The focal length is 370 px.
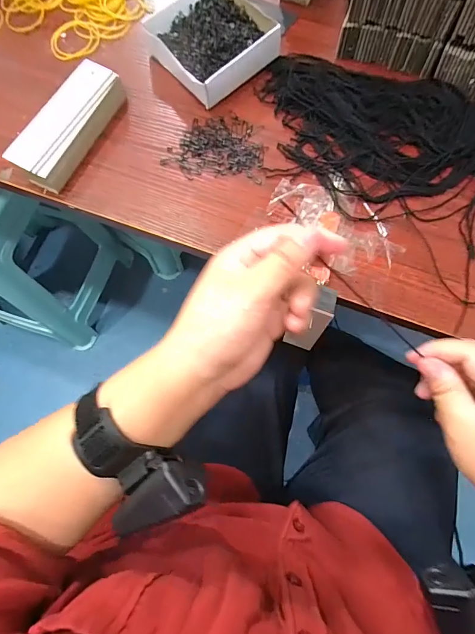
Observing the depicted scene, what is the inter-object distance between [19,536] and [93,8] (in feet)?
1.71

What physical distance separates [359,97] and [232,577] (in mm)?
411

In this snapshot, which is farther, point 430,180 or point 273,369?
point 273,369

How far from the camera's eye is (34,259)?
1191mm

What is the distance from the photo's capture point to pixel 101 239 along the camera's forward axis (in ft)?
3.28

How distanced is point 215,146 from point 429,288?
0.23 meters

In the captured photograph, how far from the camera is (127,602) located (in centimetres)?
19.2

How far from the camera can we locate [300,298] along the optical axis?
22.3cm

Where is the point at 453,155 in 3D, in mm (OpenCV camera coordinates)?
(190, -141, 334)

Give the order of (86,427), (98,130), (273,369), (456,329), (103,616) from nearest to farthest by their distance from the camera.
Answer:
(103,616) < (86,427) < (456,329) < (98,130) < (273,369)

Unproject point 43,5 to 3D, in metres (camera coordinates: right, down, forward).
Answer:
(-0.217, -0.347, 0.437)

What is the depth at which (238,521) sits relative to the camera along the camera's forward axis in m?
0.33

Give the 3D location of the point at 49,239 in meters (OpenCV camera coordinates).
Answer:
(-0.602, -0.245, 1.210)

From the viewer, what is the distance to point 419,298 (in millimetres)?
304

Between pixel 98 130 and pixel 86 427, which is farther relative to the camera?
pixel 98 130

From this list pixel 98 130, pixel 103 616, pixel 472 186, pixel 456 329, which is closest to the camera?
pixel 103 616

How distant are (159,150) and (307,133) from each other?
14.1 centimetres

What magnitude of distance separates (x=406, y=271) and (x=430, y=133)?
134 mm

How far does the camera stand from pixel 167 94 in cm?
38.9

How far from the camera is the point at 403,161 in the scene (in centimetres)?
34.1

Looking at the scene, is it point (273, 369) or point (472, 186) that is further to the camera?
point (273, 369)

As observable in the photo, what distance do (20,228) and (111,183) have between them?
19.14 inches

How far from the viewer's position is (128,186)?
1.170ft
